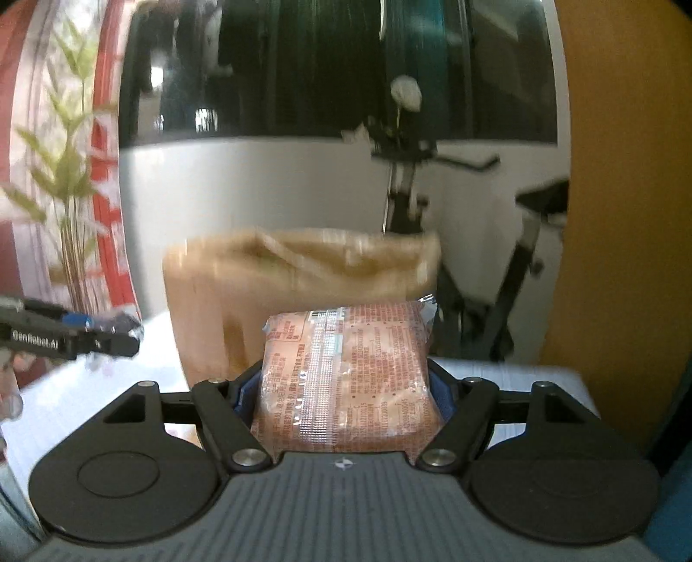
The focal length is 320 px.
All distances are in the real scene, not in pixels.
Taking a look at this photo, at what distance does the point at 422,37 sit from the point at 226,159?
117.7cm

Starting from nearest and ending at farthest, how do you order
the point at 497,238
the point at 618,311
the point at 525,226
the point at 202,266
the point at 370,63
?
the point at 202,266 < the point at 618,311 < the point at 525,226 < the point at 497,238 < the point at 370,63

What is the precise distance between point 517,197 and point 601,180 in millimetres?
468

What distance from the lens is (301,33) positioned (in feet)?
4.089

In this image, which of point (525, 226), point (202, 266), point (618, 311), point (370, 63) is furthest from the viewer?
point (370, 63)

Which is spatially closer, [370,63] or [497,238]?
[497,238]

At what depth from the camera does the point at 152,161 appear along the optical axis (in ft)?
3.384

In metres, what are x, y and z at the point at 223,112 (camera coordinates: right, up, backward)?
(-0.525, 0.771, -1.210)

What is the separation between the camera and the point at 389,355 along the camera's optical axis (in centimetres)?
11.2

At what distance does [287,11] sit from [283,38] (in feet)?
0.609

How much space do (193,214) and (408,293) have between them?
120.8 cm

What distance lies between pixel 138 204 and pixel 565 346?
4.578 ft

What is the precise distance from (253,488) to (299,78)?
1.669 m

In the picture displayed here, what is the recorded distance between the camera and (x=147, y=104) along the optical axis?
1011 mm

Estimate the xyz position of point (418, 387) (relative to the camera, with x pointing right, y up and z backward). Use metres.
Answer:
(0.025, -0.034, -0.101)

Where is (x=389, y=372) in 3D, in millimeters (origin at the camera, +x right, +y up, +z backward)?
(16, -29, -107)

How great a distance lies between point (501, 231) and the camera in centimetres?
115.3

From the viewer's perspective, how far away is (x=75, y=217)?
0.597m

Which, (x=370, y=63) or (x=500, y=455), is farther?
(x=370, y=63)

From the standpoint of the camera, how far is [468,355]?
1.077 m

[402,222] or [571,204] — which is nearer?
[571,204]

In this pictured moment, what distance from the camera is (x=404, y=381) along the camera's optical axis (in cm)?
10.4

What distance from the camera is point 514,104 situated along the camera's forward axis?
100.1cm
